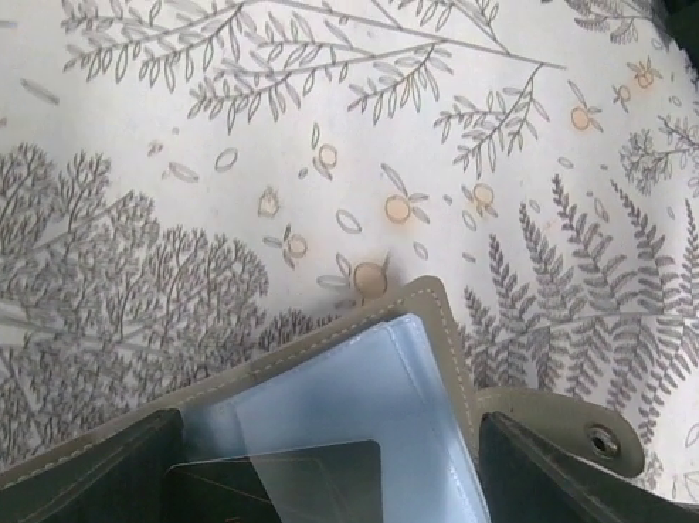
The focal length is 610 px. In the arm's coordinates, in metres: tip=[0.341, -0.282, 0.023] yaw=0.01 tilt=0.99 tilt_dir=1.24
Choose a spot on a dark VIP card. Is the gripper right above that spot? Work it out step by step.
Dark VIP card: pixel (272, 518)
Where the gripper would land: (325, 421)
Error right in the picture ≈ -0.014 m
Error up in the picture ≈ -0.023 m
Picture right, in the arm's axes = (cos(yaw), sin(yaw)) = (cos(0.01), sin(0.01)) = (1.000, 0.010)
Picture up, in the arm's axes = (-sin(yaw), cos(yaw)) = (-0.010, 1.000)
Move = error right * picture right + error up * picture up = -0.014 * (1.000, 0.010) + (-0.023) * (-0.010, 1.000) = (-0.014, -0.023) m
Target = tip + move = (0.341, -0.282) + (-0.014, -0.023) = (0.327, -0.305) m
Length of the move = sqrt((-0.014)^2 + (-0.023)^2) = 0.027 m
Lined up (within 0.02 m)? 0.027 >= 0.02, so no
